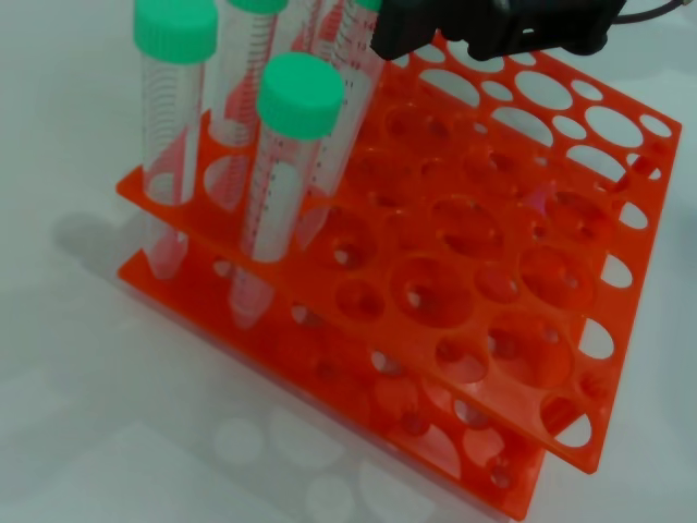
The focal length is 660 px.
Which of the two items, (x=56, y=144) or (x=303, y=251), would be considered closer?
(x=303, y=251)

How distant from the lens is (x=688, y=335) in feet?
0.985

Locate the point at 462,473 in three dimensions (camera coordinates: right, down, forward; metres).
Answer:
(0.040, 0.068, 0.218)

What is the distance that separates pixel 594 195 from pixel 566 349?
0.084 m

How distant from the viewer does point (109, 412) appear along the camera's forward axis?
208mm

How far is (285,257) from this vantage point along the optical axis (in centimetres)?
19.6

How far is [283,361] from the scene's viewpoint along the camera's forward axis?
0.226 metres

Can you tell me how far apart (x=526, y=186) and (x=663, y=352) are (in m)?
0.100

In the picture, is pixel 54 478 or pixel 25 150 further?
pixel 25 150

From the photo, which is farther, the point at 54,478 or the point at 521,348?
the point at 521,348

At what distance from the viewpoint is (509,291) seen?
215 millimetres

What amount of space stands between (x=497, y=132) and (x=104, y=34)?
188 millimetres

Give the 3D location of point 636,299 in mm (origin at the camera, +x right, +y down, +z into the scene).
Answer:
(98, 11, 223)

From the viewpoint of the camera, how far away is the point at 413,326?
0.619 ft

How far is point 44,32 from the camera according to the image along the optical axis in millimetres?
304

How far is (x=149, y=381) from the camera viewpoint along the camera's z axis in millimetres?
217

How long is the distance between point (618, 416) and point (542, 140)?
162 millimetres
